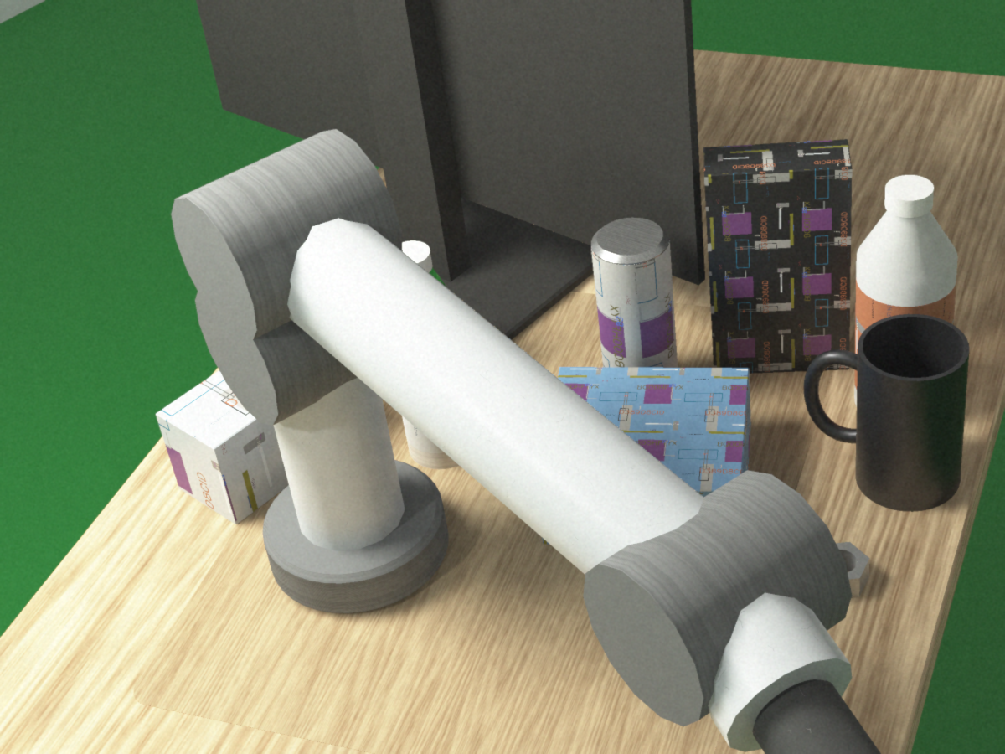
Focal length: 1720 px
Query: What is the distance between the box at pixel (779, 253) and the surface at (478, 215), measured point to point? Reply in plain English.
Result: The distance is about 33.3cm.
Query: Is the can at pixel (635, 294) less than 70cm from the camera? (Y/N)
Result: N
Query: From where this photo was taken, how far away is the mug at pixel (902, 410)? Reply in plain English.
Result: That's 106.2cm.
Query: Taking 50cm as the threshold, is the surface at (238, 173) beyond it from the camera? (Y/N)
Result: Y
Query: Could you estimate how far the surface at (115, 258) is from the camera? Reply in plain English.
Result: About 270.1cm from the camera.
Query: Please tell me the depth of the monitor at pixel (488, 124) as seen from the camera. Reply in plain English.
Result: It's about 126.1cm away.
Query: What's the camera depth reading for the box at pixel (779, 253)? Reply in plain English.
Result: Maybe 117.2cm.
